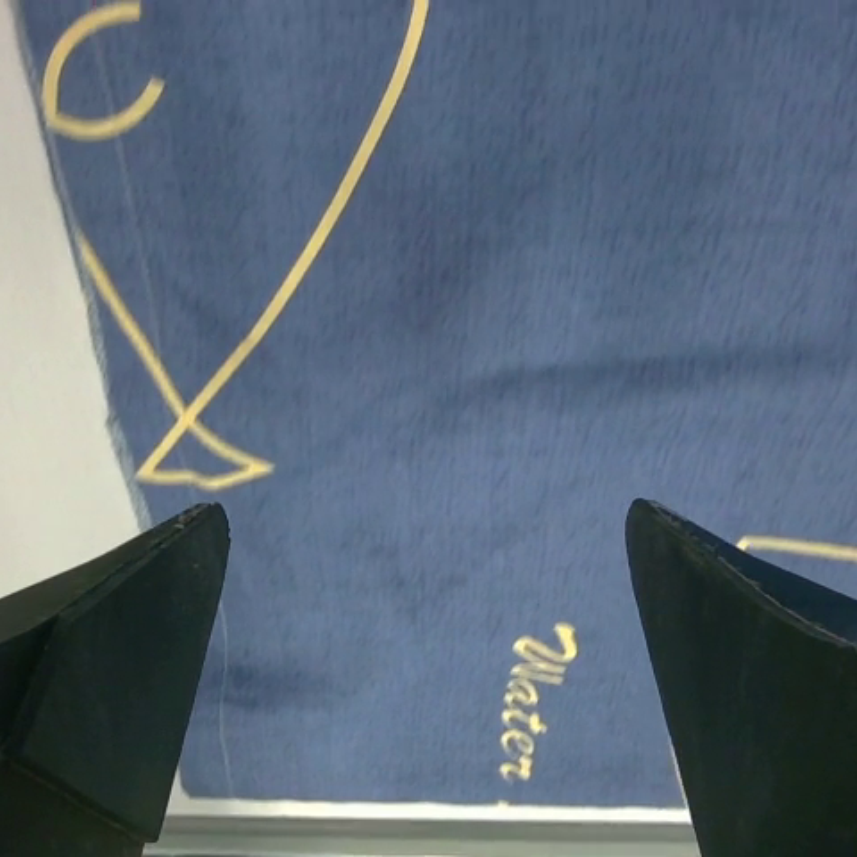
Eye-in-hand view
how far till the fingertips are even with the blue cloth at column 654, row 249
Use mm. Around 91mm
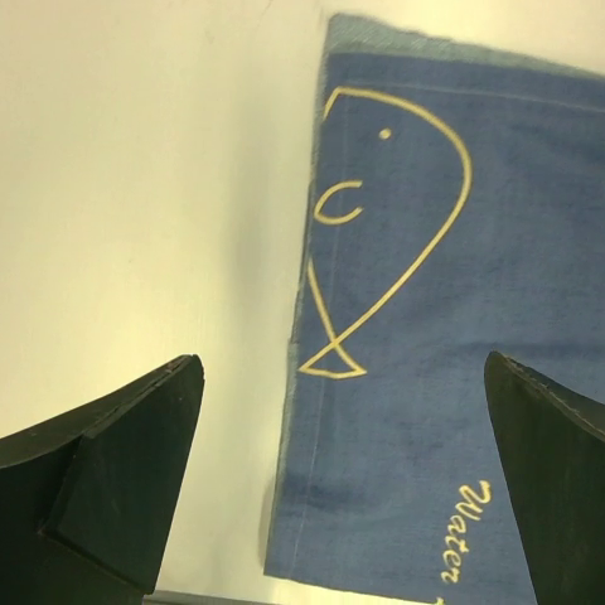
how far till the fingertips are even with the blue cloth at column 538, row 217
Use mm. Around 192mm
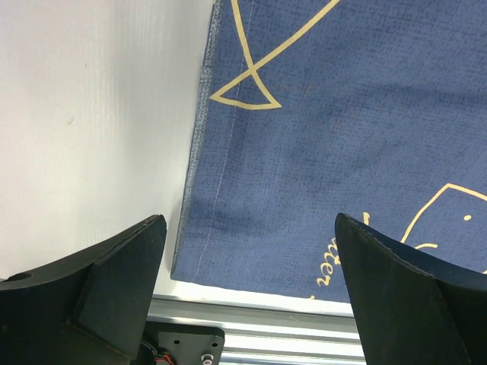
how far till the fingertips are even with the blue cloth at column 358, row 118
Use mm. Around 99mm
